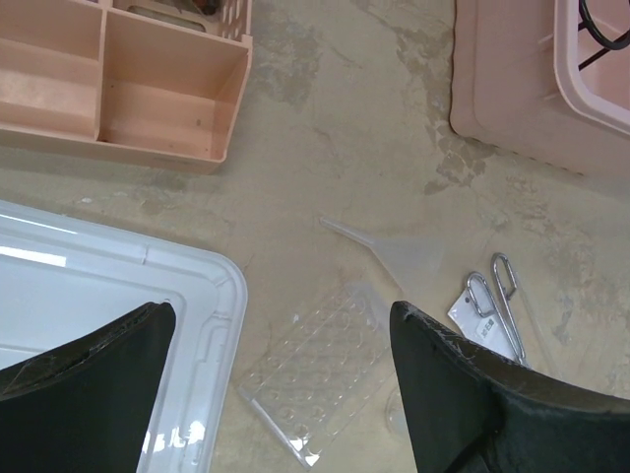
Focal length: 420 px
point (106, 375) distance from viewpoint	0.10 meters
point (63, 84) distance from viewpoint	0.27 meters
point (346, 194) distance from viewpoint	0.38 meters
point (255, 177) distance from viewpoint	0.35 meters
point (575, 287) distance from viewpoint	0.52 meters
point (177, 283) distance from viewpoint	0.30 meters
